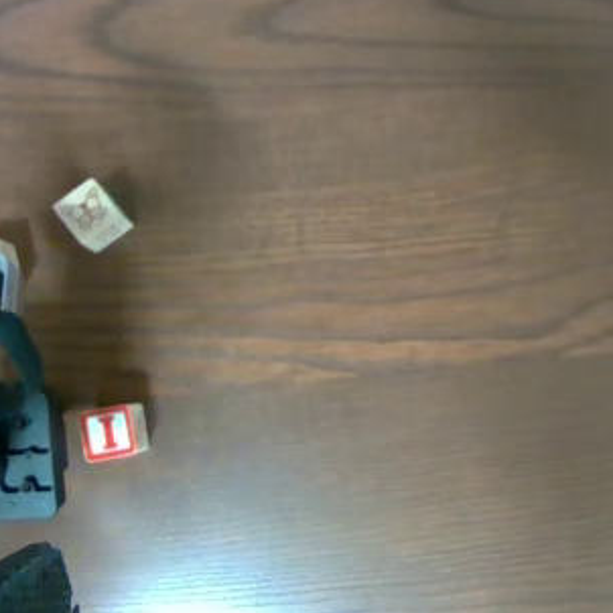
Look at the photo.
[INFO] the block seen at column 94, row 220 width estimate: 0.032m
